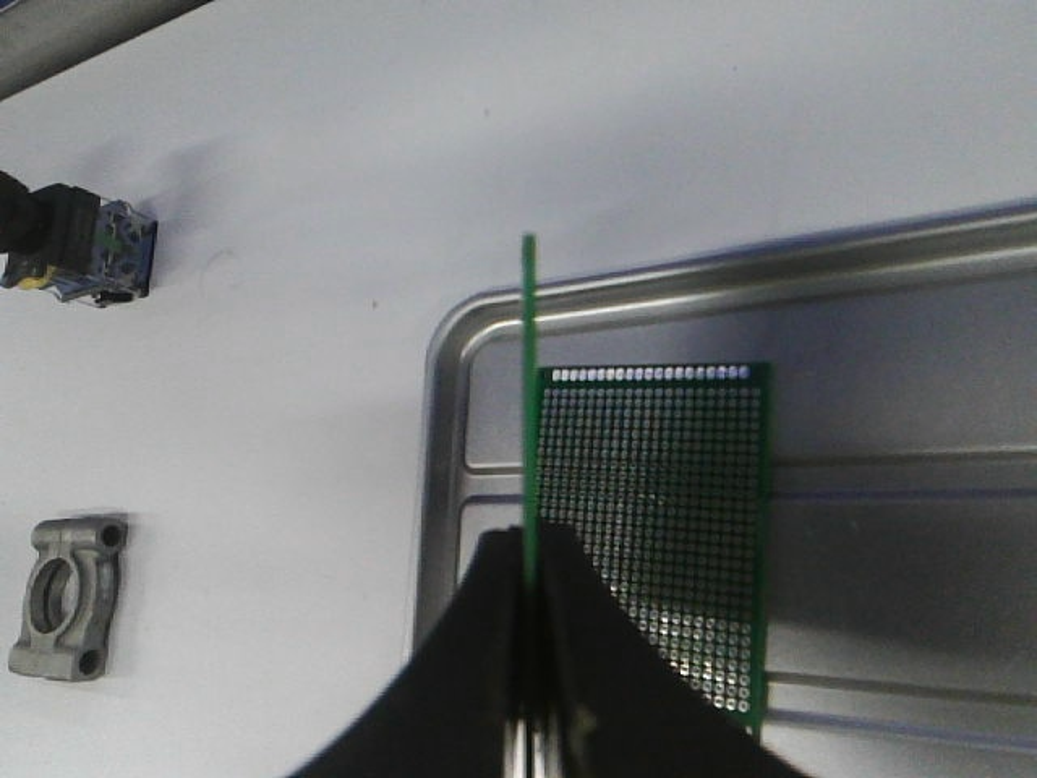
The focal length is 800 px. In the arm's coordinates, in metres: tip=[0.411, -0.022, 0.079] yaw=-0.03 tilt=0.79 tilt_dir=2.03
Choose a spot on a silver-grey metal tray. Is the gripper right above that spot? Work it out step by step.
Silver-grey metal tray: pixel (895, 333)
Where the gripper would land: (676, 602)
Offset right in the image ≈ 0.052 m
Offset up in the image ≈ 0.054 m
Image right, in the arm's axes = (cos(yaw), sin(yaw)) = (cos(-0.03), sin(-0.03)) = (1.000, -0.030)
Image up, in the arm's axes = (-sin(yaw), cos(yaw)) = (0.030, 1.000)
Move = offset right * image right + offset up * image up = 0.052 * (1.000, -0.030) + 0.054 * (0.030, 1.000) = (0.054, 0.052) m
Target = tip + move = (0.411, -0.022) + (0.054, 0.052) = (0.465, 0.030) m
Distance to move = sqrt(0.054^2 + 0.052^2) = 0.075 m
Lined up (within 0.02 m)? 0.075 >= 0.02, so no
